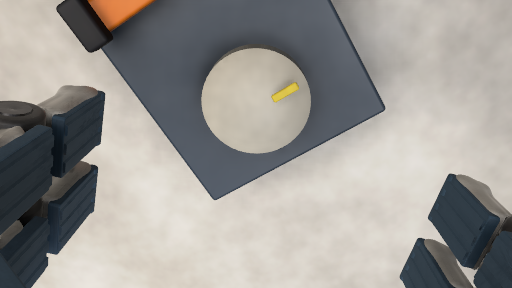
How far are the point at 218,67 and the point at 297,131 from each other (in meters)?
0.050

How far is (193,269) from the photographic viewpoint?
1.030 feet

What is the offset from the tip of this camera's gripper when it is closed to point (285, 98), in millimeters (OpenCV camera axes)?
(11, -39, 44)

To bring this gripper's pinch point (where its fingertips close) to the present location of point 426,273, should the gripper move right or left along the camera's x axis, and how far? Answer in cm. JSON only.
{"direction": "right", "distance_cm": 5.6}

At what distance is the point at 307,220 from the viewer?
0.294 m

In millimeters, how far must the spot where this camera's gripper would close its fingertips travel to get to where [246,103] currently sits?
57

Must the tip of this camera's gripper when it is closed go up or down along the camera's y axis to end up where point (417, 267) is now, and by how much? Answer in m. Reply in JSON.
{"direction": "down", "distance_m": 0.028}

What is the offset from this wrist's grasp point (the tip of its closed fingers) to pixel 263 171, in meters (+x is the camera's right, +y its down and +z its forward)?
(0.001, -0.002, 0.081)

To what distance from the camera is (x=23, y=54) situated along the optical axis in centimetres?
25.3

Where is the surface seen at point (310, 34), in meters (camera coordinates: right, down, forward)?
(0.027, -0.054, 0.199)

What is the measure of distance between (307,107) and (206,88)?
0.164ft

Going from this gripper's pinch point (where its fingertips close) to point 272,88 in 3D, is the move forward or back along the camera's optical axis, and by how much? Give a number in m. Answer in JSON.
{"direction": "forward", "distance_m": 0.041}

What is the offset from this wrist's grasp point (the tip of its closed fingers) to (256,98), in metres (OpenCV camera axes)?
(-0.003, -0.039, 0.042)

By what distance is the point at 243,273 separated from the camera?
31.4 centimetres

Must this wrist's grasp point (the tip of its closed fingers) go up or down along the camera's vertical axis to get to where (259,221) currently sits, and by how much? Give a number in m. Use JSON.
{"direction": "down", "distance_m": 0.039}

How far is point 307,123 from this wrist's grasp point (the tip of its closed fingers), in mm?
79

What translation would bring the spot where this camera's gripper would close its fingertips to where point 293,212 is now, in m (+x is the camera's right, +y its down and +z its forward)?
(0.024, 0.032, 0.144)

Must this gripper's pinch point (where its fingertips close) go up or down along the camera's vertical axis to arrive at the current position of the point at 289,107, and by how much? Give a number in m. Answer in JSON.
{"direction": "up", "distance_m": 0.035}

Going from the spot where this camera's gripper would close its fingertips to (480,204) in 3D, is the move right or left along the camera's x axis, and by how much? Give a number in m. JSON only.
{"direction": "right", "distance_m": 0.065}

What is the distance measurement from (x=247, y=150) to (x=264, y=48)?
0.052m
